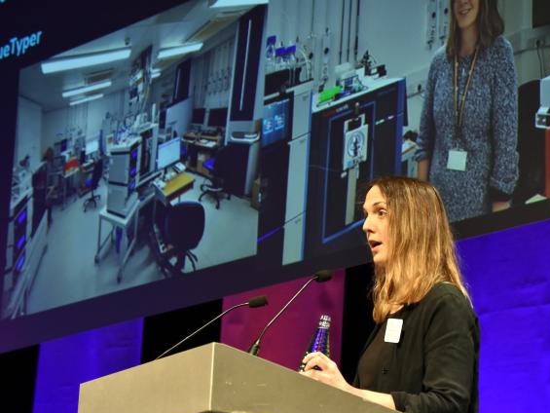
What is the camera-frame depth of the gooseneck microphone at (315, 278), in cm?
422.4
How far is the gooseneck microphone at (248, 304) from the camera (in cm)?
411.3
